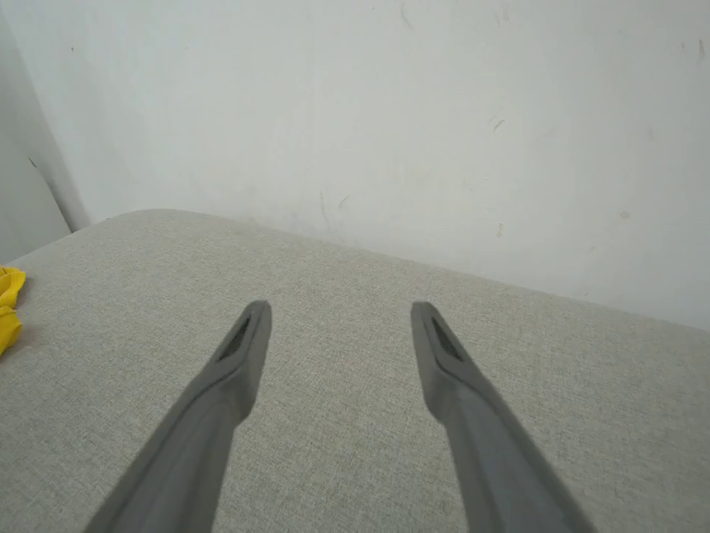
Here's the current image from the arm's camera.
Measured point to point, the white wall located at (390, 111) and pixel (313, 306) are 11.0 in apart.
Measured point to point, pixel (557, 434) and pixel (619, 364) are 3.9 in apart.
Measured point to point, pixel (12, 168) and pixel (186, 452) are 41.9 in apart.
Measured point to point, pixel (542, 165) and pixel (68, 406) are 18.8 in apart.
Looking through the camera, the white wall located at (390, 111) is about 17.9 in away.
